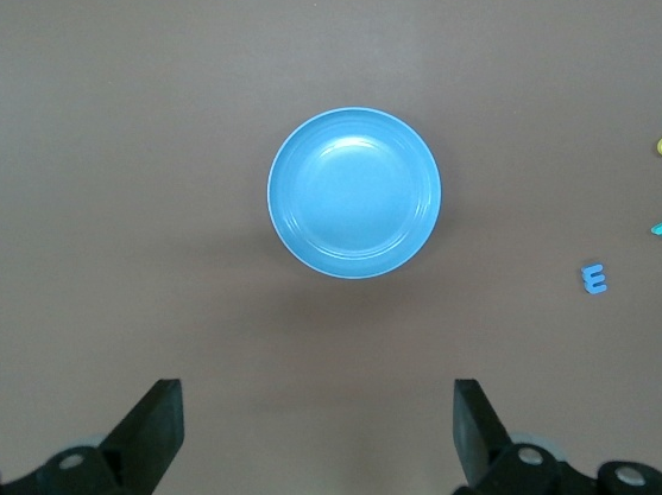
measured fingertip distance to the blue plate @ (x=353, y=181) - 39 centimetres.
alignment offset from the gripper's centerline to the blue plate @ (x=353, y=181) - 2 centimetres to the right, then 7 centimetres up.
